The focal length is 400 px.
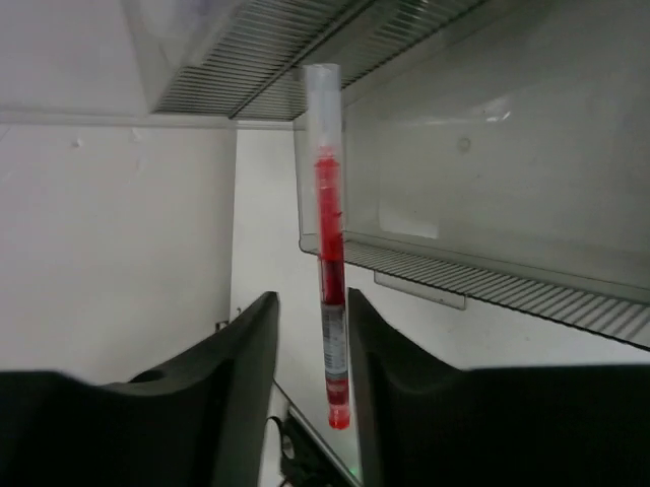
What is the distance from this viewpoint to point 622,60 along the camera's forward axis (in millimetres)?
179

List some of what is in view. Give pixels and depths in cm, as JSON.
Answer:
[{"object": "red pen", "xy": [327, 203], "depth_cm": 14.1}, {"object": "drawer", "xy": [488, 203], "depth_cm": 24.2}]

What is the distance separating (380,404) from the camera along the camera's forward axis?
4.7 cm

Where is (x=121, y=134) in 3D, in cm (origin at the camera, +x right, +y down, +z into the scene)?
(-23.2, -12.7, 45.0)

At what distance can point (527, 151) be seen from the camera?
0.715 feet

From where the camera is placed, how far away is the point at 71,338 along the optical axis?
1.627ft

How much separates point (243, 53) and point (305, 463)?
1.480 ft

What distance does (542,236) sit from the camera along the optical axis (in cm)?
21.9

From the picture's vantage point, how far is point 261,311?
116 mm

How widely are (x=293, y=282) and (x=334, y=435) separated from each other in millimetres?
168

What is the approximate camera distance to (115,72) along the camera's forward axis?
16.70 inches

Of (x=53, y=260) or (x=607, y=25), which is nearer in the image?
(x=607, y=25)

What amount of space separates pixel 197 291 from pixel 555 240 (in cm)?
49.0

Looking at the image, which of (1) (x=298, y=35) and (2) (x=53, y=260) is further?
(2) (x=53, y=260)

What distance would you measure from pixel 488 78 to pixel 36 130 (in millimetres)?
423

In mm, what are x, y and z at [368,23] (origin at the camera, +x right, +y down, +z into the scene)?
(18, -100, 179)

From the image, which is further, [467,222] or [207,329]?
[207,329]

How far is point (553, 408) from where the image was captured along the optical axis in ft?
0.10
